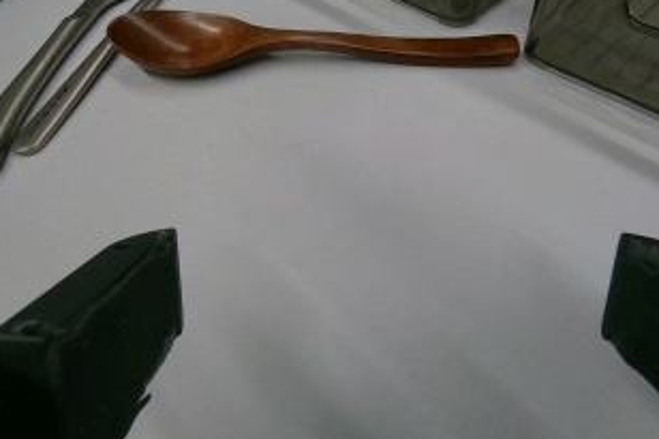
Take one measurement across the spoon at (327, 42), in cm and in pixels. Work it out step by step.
True size: about 17.7 cm
Edge pixels: (112, 42), (516, 42)
Apparent size = 516 - 112 = 404 px
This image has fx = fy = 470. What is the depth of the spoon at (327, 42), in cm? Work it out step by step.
Distance from the camera = focal length * true size / apparent size = 470 * 17.7 / 404 = 20.6 cm
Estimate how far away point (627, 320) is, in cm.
7.8
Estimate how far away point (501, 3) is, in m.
0.227
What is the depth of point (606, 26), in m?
0.169
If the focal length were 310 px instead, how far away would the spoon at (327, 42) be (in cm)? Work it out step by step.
Distance from the camera = focal length * true size / apparent size = 310 * 17.7 / 404 = 13.6 cm
